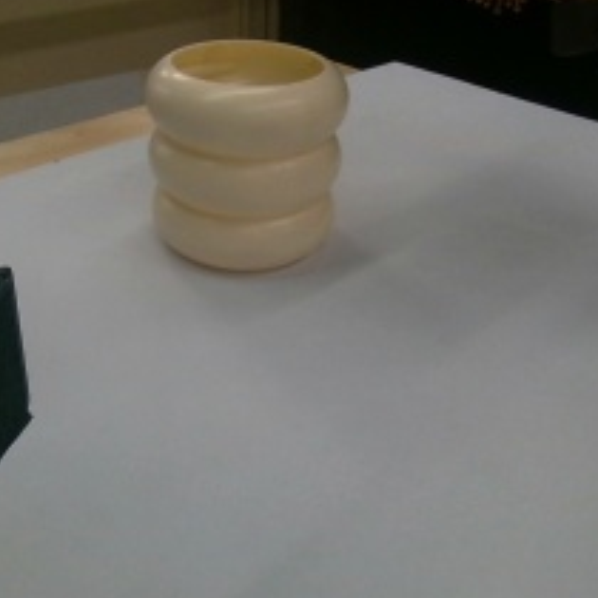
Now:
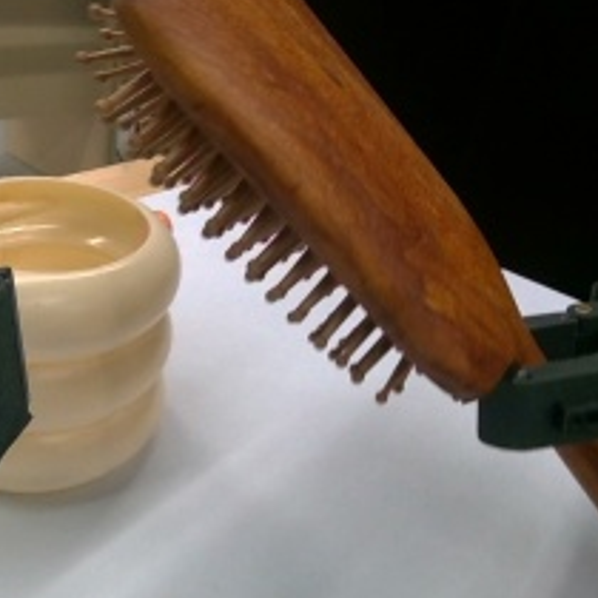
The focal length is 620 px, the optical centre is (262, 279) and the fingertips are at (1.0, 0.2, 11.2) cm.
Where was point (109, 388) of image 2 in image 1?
[295, 186]
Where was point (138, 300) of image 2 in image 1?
[318, 113]
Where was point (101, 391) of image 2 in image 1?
[287, 190]
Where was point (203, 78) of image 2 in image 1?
out of view
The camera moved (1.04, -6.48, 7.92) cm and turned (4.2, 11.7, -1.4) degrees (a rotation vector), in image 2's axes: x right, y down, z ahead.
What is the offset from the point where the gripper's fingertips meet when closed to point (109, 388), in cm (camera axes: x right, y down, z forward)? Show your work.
Same point in image 1: (295, 186)
Lens distortion: small
Without the rotation = (295, 186) rotated by (-4.2, -11.7, 1.4) degrees = (170, 231)
Shift in y = 231 - 388 = -157 px
Pixels from centre = 231 - 279 = -48 px
Depth = (focal length * move down - pixels from centre * move ahead) / shift = (620 * (-6.48) - (-48) * 7.92) / (-157) = (-4017.6 - (-380.16)) / (-157) = -3637.44 / (-157) = 23.2 cm
Right of the camera = (x - centre x) * depth / focal length = (109 - 262) * 23.2 / 620 = -5.7 cm
Down from the camera = (y - centre y) * depth / focal length = (388 - 279) * 23.2 / 620 = 4.1 cm
From the fingertips = (right, down, depth) - fingertips = (-5.7, 4.1, 23.2) - (1.0, 0.2, 11.2) = (-6.7, 3.9, 12.0) cm
Between the fingers? no
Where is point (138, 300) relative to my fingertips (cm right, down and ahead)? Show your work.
Same point in image 1: (318, 113)
Lens distortion: small
Without the rotation = (318, 113) rotated by (-4.2, -11.7, 1.4) degrees = (194, 161)
Shift in y = 161 - 300 = -139 px
Pixels from centre = 161 - 279 = -118 px
Depth = (focal length * move down - pixels from centre * move ahead) / shift = (620 * (-6.48) - (-118) * 7.92) / (-139) = (-4017.6 - (-934.56)) / (-139) = -3083.04 / (-139) = 22.2 cm
Right of the camera = (x - centre x) * depth / focal length = (138 - 262) * 22.2 / 620 = -4.4 cm
Down from the camera = (y - centre y) * depth / focal length = (300 - 279) * 22.2 / 620 = 0.8 cm
From the fingertips = (right, down, depth) - fingertips = (-4.4, 0.8, 22.2) - (1.0, 0.2, 11.2) = (-5.4, 0.6, 11.0) cm
Between the fingers? no
